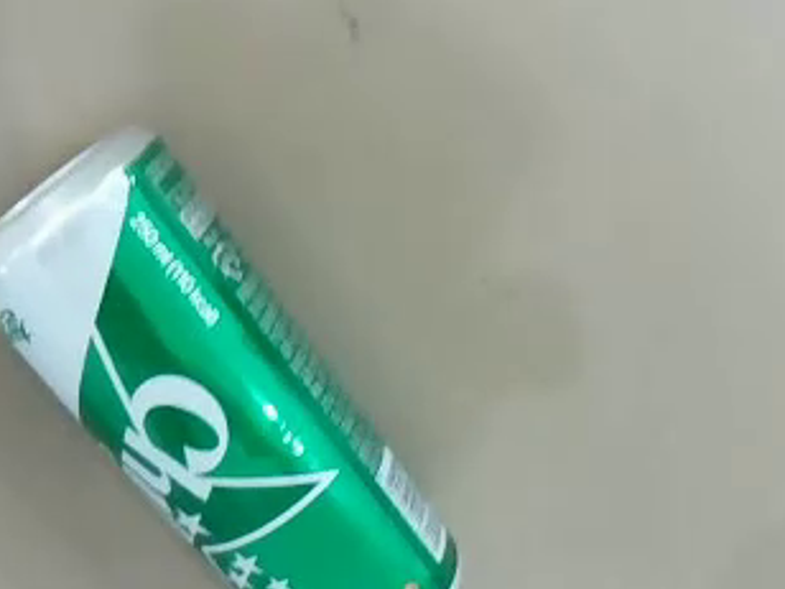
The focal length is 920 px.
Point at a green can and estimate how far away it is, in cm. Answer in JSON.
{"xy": [212, 447], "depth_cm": 19.1}
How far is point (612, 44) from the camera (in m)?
0.22
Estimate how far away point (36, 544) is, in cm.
24.8
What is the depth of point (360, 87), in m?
0.22
